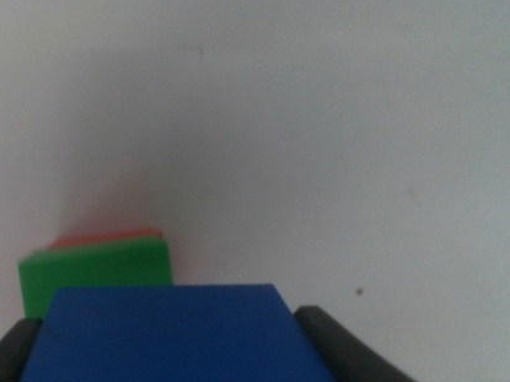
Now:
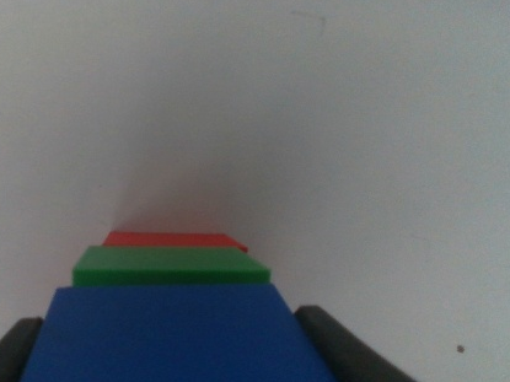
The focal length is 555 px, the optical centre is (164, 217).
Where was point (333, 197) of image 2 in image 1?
[235, 184]
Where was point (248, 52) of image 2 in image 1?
[148, 75]
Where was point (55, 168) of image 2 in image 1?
[1, 193]
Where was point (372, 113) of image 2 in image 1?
[256, 111]
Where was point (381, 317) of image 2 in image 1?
[290, 276]
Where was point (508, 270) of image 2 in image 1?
[385, 223]
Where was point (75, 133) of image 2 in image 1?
[13, 161]
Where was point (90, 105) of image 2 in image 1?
[22, 136]
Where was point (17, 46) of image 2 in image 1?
out of view
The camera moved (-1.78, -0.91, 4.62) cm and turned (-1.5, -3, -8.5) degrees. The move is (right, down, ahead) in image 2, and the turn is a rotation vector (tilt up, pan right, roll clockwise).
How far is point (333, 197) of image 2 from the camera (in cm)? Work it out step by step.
Same point in image 1: (235, 184)
Lens distortion: small
With the camera's turn undone = (235, 184) rotated by (1.5, 3, 8.5) degrees = (270, 182)
Parallax in x = 270 − 333 = -63 px
Pixels from centre = 270 − 164 = 106 px
Depth = (focal length × move right − pixels from centre × move ahead) / parallax = (555 × (-1.78) − 106 × 4.62) / (-63) = (-987.9 − 489.72) / (-63) = -1477.62 / (-63) = 23.5 cm
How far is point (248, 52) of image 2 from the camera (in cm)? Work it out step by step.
Same point in image 1: (148, 75)
Lens distortion: small
With the camera's turn undone = (148, 75) rotated by (1.5, 3, 8.5) degrees = (199, 61)
Parallax in x = 199 − 248 = -49 px
Pixels from centre = 199 − 164 = 35 px
Depth = (focal length × move right − pixels from centre × move ahead) / parallax = (555 × (-1.78) − 35 × 4.62) / (-49) = (-987.9 − 161.7) / (-49) = -1149.6 / (-49) = 23.5 cm
